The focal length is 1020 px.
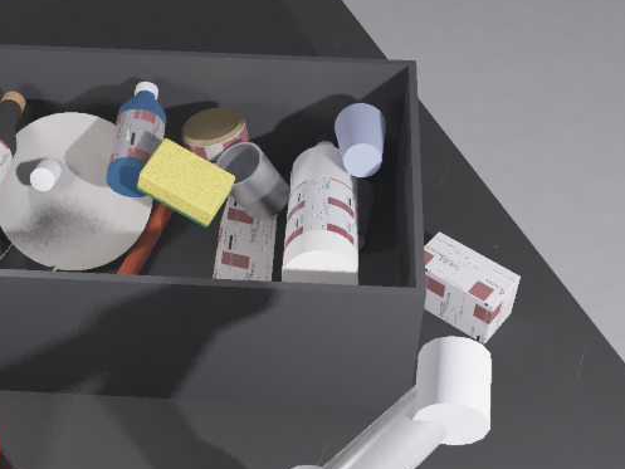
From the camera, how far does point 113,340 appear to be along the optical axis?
1.162 m

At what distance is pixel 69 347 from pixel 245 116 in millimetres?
427

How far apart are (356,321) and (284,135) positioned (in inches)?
16.18

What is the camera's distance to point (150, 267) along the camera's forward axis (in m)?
1.386

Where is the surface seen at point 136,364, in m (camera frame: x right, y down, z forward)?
(-0.207, 0.152, 1.195)

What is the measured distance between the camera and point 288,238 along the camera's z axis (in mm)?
1203

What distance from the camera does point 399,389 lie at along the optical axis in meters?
1.210

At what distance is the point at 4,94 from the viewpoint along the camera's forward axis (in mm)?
1355

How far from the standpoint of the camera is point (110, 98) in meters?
1.408

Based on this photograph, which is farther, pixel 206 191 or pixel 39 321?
pixel 206 191

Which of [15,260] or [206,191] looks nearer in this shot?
[206,191]

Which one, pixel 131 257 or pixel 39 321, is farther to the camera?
pixel 131 257

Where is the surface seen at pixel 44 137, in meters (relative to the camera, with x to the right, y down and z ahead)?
(-0.350, -0.127, 1.335)

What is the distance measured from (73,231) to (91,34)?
20.31 inches

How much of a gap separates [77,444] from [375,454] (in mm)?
511

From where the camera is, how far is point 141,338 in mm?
1158

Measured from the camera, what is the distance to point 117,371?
3.963ft
